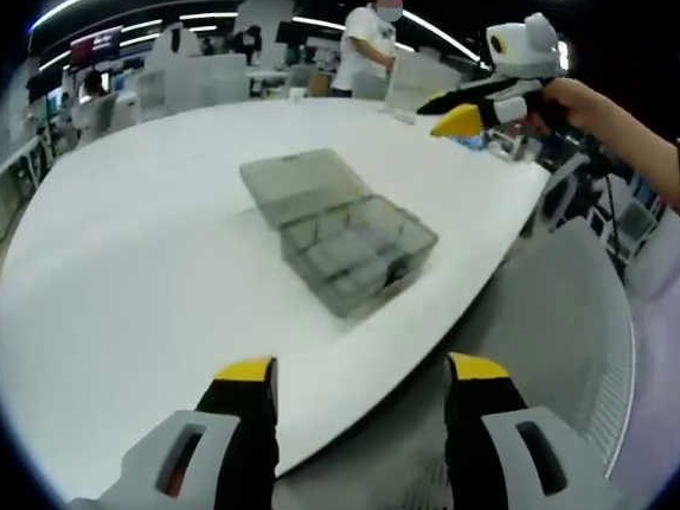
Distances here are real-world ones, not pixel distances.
A straight line from point 402,337 to point 512,153 would be 123.0 cm long.
Point 284,440 has a depth from the camera of 15.6 cm.
The Euclidean distance from point 284,440 to point 444,253 measures 32.2 cm.
The scene depth at point 512,153 is 97.2 cm.
From where the picture was taken, point 444,253 is about 35.7 cm away.
Of point 429,276 and point 402,337, nearest the camera position is point 402,337.
